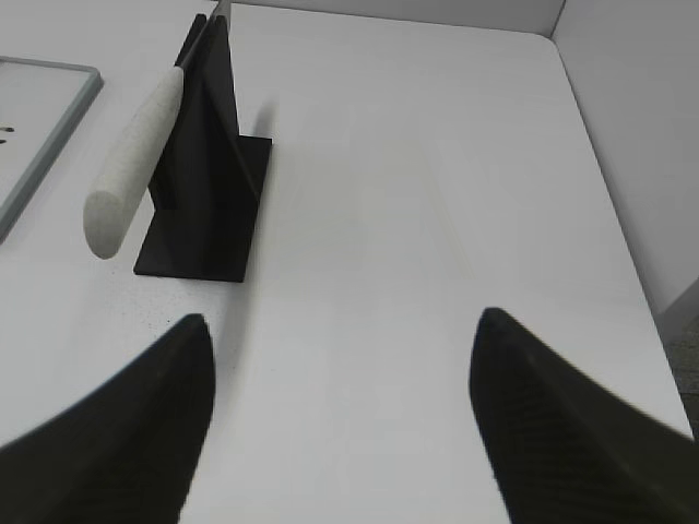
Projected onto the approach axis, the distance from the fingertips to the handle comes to 0.131m.
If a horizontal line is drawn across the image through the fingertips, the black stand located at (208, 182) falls above it.
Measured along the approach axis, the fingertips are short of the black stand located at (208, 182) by 0.267m.
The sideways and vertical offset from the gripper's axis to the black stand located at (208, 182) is 0.093m left and 0.046m down.
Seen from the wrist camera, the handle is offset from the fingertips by 0.100m left.
